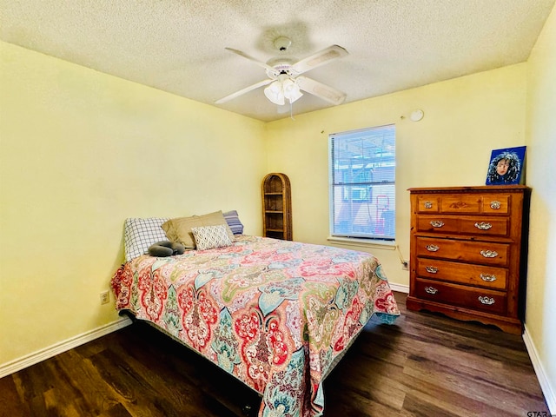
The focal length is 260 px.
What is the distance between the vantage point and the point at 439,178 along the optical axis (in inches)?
112

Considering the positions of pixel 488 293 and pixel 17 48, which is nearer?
pixel 17 48

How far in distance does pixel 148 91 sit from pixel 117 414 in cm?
274

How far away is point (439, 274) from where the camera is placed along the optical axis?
251cm

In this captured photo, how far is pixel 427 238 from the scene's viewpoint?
8.41 ft

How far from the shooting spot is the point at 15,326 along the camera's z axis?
6.39 ft

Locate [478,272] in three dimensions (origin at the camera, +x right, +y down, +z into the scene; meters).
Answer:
(1.80, 0.58, 2.32)

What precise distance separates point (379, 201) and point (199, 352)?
2620mm

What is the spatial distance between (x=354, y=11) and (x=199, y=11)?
0.97 m

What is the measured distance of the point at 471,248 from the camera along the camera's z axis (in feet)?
7.70

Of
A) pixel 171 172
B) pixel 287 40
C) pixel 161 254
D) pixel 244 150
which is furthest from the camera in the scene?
pixel 244 150

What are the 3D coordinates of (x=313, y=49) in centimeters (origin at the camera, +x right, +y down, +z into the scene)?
(28, -127, 207)

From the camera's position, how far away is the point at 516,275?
2.16 m

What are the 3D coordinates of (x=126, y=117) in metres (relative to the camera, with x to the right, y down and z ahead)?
(-1.49, -0.89, 2.53)

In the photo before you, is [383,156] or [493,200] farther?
[383,156]

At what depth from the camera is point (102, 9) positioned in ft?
5.15

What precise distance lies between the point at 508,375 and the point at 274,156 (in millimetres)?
3508

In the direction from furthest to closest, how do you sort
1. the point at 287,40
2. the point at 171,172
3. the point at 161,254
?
the point at 171,172 > the point at 161,254 > the point at 287,40

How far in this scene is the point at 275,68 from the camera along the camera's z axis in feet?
6.10

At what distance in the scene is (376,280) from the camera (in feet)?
7.39

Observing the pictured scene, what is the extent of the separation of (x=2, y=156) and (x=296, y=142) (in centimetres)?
310

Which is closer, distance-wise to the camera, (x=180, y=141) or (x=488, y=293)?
(x=488, y=293)

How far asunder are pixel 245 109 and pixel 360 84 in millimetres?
1516
